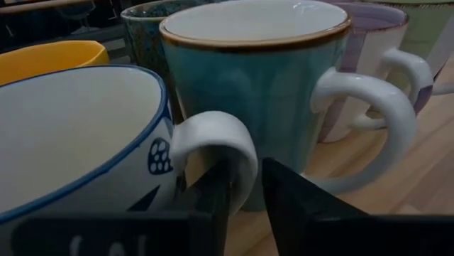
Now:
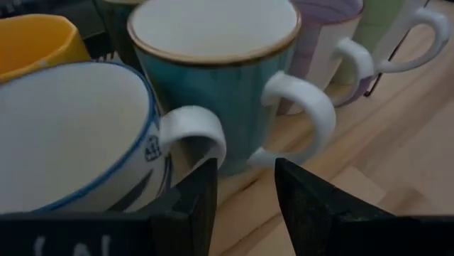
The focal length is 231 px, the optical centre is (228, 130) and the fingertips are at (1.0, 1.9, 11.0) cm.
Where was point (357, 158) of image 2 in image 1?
[413, 194]
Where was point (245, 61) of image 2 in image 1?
[294, 45]
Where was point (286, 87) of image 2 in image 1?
[341, 83]
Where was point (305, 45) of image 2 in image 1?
[348, 55]
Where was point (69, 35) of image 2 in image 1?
[97, 55]
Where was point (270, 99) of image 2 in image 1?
[320, 102]
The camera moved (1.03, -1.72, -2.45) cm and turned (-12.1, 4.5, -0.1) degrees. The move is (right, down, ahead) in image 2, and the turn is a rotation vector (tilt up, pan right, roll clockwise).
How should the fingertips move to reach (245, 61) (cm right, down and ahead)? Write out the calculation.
Same point in image 1: (294, 45)
Lens distortion: small
Corrected for the turn = (294, 45) rotated by (12.1, -4.5, 0.1) degrees = (281, -13)
Parallax in y = -13 - 61 = -74 px
Pixels from centre = -13 - 130 = -143 px
Depth = (focal length × move down - pixels from centre × move ahead) / parallax = (231 × (-1.72) - (-143) × (-2.45)) / (-74) = (-397.32 - 350.35) / (-74) = -747.67 / (-74) = 10.1 cm
Right of the camera = (x - centre x) × depth / focal length = (245 - 228) × 10.1 / 231 = 0.7 cm
Down from the camera = (y - centre y) × depth / focal length = (61 - 130) × 10.1 / 231 = -3.0 cm
Offset = (right, down, depth) - fingertips = (0.7, -3.0, 10.1) - (1.0, 1.9, 11.0) = (-0.3, -4.9, -0.9) cm
Between the fingers? no
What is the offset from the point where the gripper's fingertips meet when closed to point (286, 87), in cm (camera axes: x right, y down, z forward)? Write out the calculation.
Same point in image 1: (341, 83)
Lens distortion: small
Corrected for the turn = (341, 83) rotated by (12.1, -4.5, 0.1) degrees = (326, 32)
Parallax in y = 32 - 87 = -55 px
Pixels from centre = 32 - 130 = -98 px
Depth = (focal length × move down - pixels from centre × move ahead) / parallax = (231 × (-1.72) - (-98) × (-2.45)) / (-55) = (-397.32 - 240.1) / (-55) = -637.42 / (-55) = 11.6 cm
Right of the camera = (x - centre x) × depth / focal length = (286 - 228) × 11.6 / 231 = 2.9 cm
Down from the camera = (y - centre y) × depth / focal length = (87 - 130) × 11.6 / 231 = -2.2 cm
Offset = (right, down, depth) - fingertips = (2.9, -2.2, 11.6) - (1.0, 1.9, 11.0) = (1.9, -4.1, 0.6) cm
Between the fingers? no
